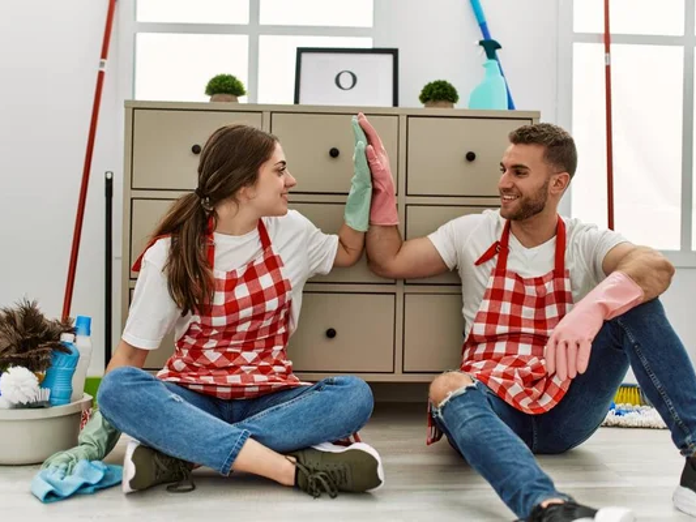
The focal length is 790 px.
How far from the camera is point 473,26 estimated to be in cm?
279

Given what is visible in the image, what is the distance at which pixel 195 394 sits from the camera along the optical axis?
5.73ft

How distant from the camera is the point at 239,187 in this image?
1.82m

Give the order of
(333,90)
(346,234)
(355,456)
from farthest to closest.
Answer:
(333,90) > (346,234) > (355,456)

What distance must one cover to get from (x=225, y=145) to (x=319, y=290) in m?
0.59

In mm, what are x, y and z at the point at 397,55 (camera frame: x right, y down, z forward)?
(167, -691, 2634)

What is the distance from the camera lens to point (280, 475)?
1.57m

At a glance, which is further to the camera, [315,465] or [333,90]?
[333,90]

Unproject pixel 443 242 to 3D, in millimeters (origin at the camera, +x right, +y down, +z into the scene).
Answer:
(253, -50, 2078)

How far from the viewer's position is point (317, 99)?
8.54 ft

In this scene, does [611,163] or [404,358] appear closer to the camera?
[404,358]

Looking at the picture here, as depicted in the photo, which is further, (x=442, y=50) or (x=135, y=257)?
(x=442, y=50)

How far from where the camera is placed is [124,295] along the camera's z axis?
7.29 feet

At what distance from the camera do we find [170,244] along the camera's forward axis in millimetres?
1817

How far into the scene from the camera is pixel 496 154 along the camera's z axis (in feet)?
7.44

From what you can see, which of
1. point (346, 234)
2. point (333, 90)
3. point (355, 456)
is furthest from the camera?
point (333, 90)

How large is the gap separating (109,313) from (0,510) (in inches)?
42.9

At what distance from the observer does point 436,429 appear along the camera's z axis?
6.09ft

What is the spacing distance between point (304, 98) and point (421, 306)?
83 centimetres

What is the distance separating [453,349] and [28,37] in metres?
1.83

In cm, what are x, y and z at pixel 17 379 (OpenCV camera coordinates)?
(-74, 26, 176)

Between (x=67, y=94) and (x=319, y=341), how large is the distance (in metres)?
1.32

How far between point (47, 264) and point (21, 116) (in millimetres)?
523
